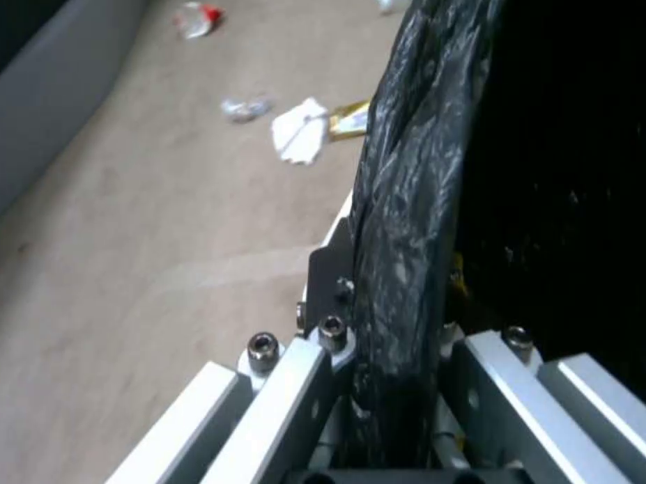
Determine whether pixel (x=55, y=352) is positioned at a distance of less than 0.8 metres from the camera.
yes
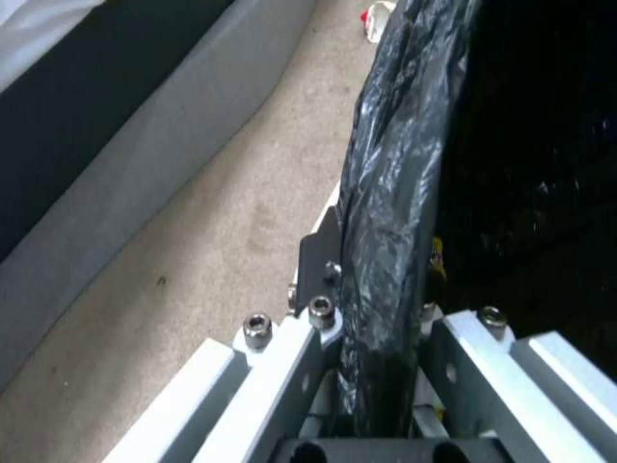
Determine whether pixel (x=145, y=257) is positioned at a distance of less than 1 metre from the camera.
yes
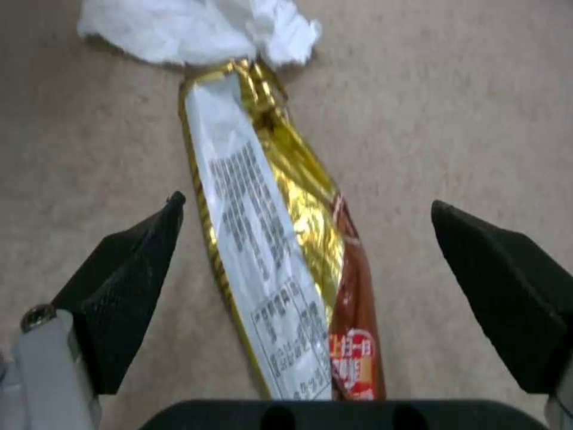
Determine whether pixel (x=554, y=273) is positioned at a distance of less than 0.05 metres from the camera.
no
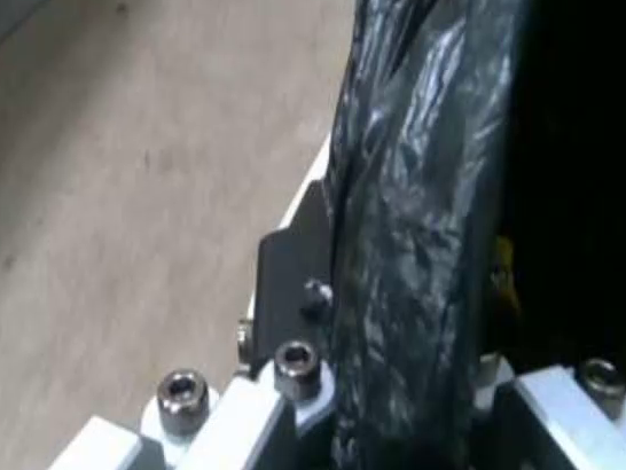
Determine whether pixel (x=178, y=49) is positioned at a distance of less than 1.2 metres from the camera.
yes
